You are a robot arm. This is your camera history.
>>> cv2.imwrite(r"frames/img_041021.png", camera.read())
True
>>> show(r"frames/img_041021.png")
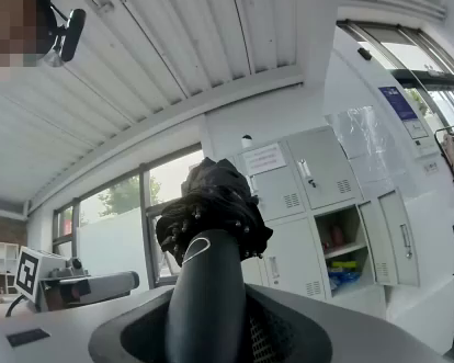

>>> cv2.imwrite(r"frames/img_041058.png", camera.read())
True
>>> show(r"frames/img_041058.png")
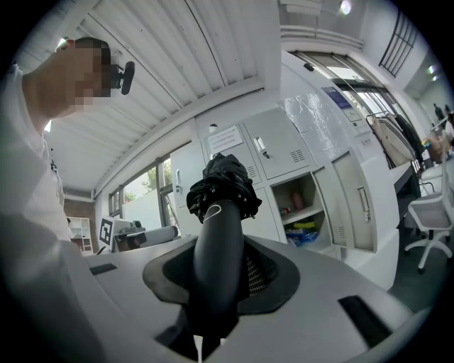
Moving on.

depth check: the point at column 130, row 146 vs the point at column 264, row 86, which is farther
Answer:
point at column 130, row 146
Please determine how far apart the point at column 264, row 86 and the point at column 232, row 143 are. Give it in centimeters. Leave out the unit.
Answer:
132
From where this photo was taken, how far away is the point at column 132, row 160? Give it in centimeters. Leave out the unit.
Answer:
173
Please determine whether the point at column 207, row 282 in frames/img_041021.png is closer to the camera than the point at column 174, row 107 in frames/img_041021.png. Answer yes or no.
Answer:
Yes
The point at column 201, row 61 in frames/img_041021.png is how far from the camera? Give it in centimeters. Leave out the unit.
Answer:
142
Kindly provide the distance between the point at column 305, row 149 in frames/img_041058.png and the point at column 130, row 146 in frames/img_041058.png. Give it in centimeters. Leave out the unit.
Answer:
268
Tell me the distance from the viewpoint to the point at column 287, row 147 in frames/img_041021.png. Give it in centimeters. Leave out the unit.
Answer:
94
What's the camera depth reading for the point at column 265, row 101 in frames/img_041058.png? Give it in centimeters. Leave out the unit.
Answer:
118
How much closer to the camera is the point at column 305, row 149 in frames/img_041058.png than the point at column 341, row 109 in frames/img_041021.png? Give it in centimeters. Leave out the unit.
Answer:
92
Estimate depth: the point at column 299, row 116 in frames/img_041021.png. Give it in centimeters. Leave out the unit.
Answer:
151
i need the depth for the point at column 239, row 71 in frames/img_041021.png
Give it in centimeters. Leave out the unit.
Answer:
162
